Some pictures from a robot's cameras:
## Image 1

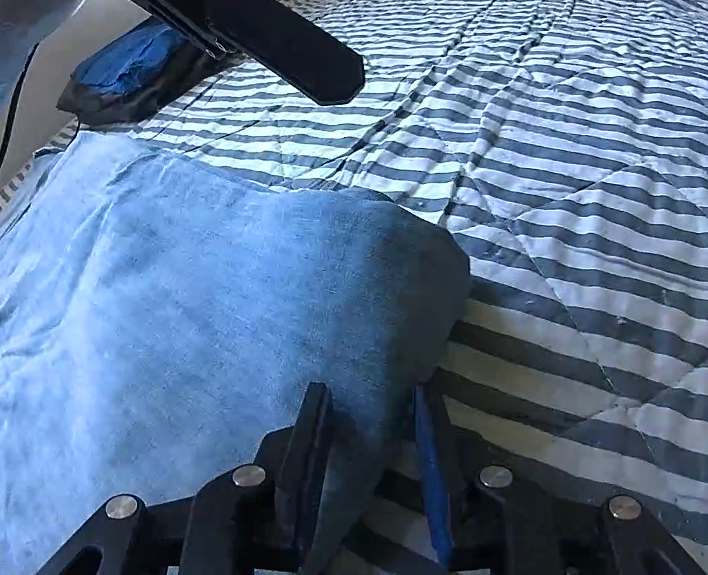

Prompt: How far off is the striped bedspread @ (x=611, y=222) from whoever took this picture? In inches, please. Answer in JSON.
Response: {"answer_in": 6.6}

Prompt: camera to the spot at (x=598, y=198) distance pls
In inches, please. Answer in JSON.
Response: {"answer_in": 7.0}

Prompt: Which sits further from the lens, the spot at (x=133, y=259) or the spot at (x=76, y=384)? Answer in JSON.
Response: {"answer": "spot at (x=133, y=259)"}

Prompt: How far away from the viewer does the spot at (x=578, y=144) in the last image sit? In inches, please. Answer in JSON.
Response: {"answer_in": 8.1}

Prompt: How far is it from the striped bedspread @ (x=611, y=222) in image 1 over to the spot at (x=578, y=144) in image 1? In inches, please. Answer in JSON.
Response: {"answer_in": 2.5}

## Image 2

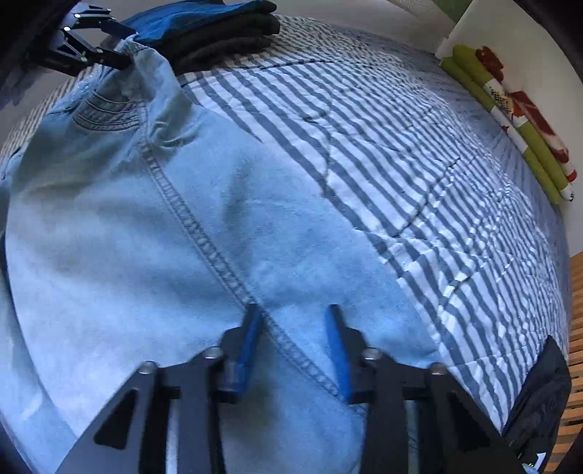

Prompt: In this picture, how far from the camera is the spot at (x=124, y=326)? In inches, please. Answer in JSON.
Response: {"answer_in": 3.5}

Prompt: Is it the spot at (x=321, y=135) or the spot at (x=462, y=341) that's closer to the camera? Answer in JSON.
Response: {"answer": "spot at (x=462, y=341)"}

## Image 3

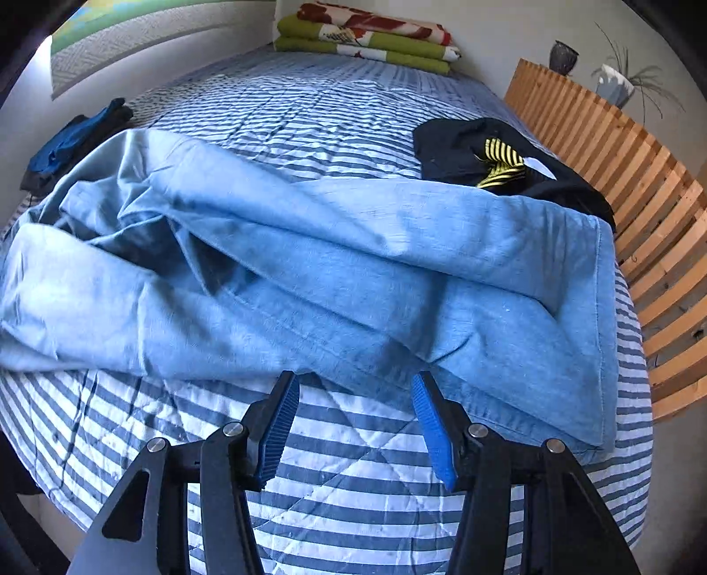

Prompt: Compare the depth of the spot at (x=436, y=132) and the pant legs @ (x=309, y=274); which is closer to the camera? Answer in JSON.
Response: {"answer": "pant legs @ (x=309, y=274)"}

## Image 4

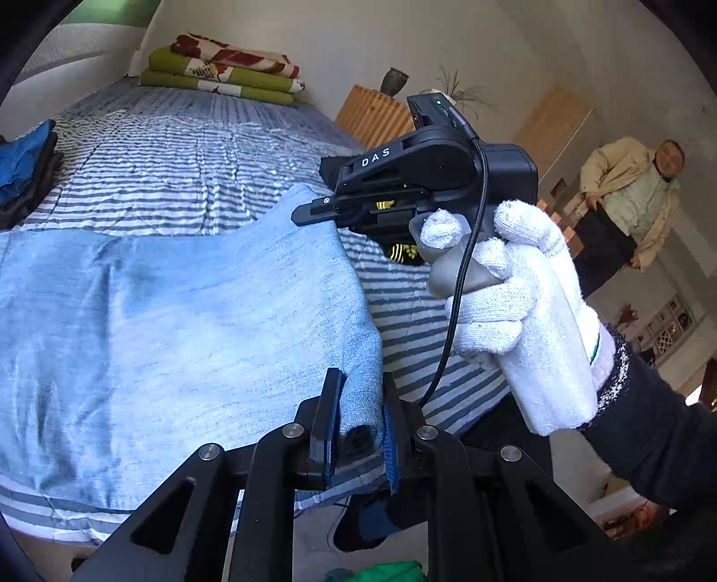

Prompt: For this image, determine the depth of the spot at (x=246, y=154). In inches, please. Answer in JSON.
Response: {"answer_in": 19.7}

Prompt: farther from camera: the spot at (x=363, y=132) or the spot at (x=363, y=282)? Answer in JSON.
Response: {"answer": "spot at (x=363, y=132)"}

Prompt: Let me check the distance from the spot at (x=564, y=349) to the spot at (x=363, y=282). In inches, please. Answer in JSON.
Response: {"answer_in": 11.7}

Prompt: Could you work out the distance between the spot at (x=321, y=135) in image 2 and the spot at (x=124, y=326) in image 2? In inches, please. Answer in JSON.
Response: {"answer_in": 7.9}

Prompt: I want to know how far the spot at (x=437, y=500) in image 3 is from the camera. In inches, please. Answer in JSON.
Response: {"answer_in": 5.4}

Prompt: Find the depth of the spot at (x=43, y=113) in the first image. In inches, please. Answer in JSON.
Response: {"answer_in": 21.8}

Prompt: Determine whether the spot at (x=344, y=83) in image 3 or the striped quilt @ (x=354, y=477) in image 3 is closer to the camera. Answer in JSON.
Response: {"answer": "striped quilt @ (x=354, y=477) in image 3"}

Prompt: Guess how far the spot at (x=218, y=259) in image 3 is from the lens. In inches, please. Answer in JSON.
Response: {"answer_in": 6.8}

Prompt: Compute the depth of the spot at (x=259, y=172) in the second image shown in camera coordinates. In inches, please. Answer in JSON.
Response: {"answer_in": 5.4}

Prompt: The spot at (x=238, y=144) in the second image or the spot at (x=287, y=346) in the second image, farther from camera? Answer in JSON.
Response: {"answer": "spot at (x=238, y=144) in the second image"}

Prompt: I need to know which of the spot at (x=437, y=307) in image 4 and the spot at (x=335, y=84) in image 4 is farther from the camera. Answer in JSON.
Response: {"answer": "spot at (x=335, y=84) in image 4"}

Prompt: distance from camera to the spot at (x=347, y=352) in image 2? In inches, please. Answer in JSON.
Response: {"answer_in": 3.1}

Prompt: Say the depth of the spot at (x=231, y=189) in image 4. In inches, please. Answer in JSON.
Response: {"answer_in": 15.4}

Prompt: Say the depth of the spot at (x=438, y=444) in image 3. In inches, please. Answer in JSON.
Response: {"answer_in": 2.9}

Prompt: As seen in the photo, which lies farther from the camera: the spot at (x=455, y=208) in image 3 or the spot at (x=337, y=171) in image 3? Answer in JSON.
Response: {"answer": "spot at (x=337, y=171) in image 3"}

